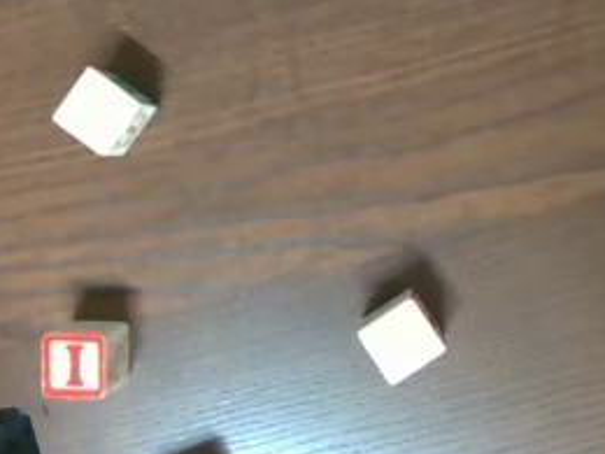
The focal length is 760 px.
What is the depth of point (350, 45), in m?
0.374
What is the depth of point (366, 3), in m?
0.373
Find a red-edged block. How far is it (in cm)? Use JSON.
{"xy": [73, 352], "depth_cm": 34.9}
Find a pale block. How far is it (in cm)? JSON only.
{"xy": [399, 331], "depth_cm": 34.6}
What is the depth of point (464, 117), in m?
0.373
